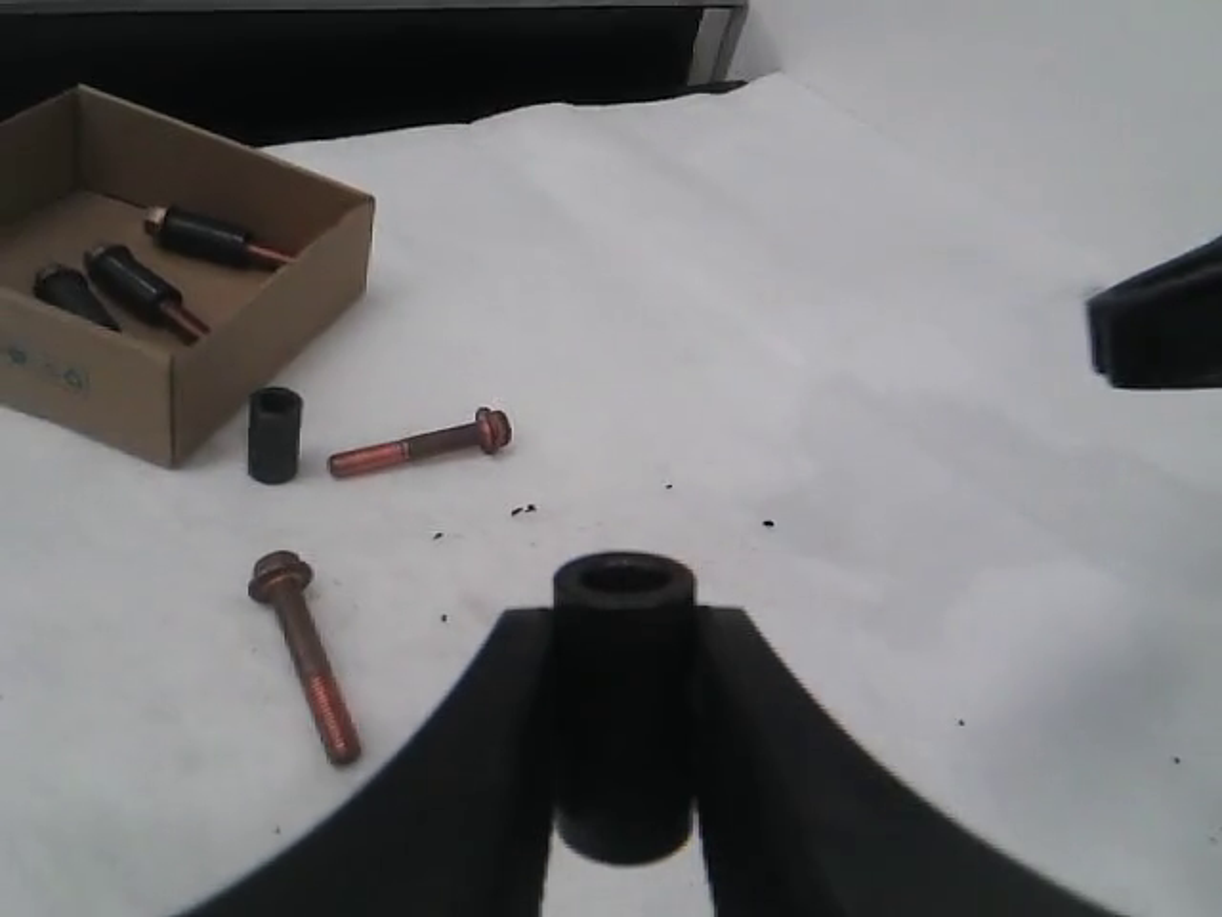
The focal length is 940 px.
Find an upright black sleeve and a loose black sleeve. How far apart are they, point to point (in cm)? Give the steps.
Upright black sleeve: at (625, 757), depth ≈ 10.4 cm
Loose black sleeve: at (273, 432), depth ≈ 33.5 cm
Gap in the image plane ≈ 12.5 cm
Depth gap = 33.5 - 10.4 = 23.1 cm
Distance = √(gap in the image plane² + depth gap²) = √(12.5² + 23.1²) = 26.3 cm
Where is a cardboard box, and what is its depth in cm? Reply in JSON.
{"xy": [228, 371], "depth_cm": 35.2}
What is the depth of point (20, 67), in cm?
46.9
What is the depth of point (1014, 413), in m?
0.528
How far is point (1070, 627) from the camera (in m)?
0.400
